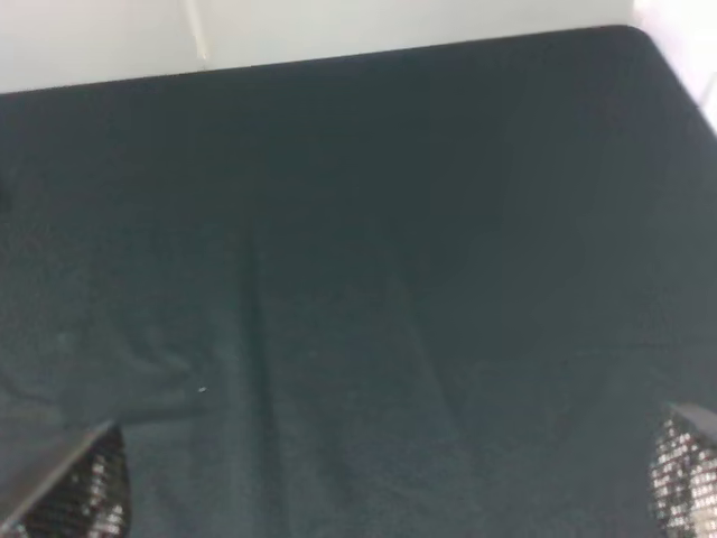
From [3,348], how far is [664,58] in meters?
0.593

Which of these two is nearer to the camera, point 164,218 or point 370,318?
point 370,318

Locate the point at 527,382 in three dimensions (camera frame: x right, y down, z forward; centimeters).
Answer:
(10.1, 6.9, 41.7)

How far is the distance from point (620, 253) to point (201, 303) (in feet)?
0.958

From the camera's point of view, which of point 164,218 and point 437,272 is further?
point 164,218

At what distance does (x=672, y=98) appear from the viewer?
0.588 meters

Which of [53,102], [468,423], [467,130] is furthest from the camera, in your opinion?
[53,102]

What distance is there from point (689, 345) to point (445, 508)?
18.6 centimetres

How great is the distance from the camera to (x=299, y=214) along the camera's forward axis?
522 millimetres

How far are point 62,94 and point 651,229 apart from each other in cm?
52.4

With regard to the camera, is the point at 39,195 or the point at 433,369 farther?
the point at 39,195

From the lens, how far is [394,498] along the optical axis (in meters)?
0.376

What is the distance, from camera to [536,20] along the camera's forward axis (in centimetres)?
66.0

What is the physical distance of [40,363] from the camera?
0.444m

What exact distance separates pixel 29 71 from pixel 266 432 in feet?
1.463

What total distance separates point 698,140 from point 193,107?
42.9cm

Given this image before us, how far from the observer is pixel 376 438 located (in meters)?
0.399

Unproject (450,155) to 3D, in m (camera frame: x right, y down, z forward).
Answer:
(0.073, -0.093, 0.557)

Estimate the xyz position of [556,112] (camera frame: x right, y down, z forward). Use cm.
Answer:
(16.6, -13.4, 58.4)

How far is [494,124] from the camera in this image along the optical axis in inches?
22.80

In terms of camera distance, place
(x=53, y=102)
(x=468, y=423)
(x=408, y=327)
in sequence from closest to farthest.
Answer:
1. (x=468, y=423)
2. (x=408, y=327)
3. (x=53, y=102)

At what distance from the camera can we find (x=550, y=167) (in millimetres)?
539

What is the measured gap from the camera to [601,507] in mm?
367
